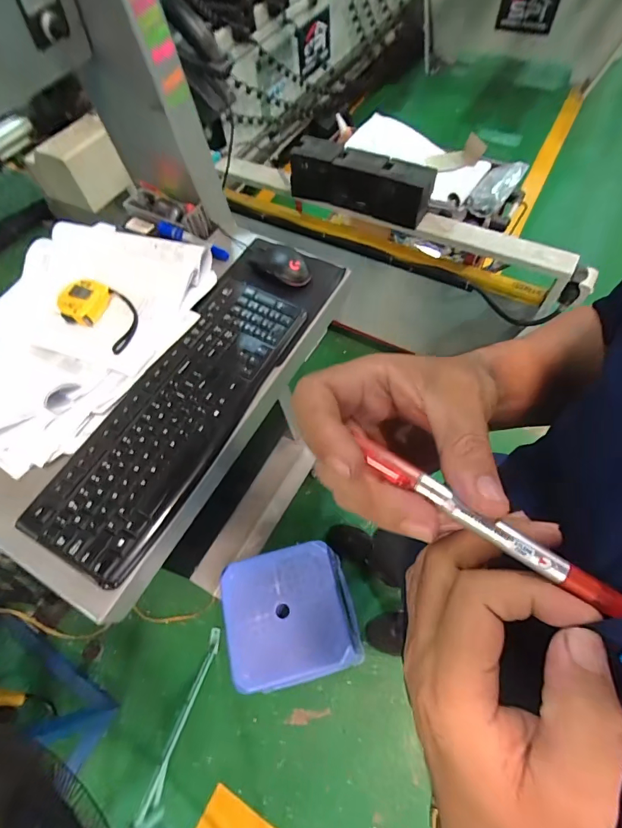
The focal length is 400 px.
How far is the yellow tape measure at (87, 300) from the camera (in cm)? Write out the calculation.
Opposite edges: (56, 302), (110, 302)
True size: about 8.0 cm
Size in the image = 110 - 56 = 54 px
Depth = focal length * true size / size in the image = 400 * 8.0 / 54 = 59.3 cm
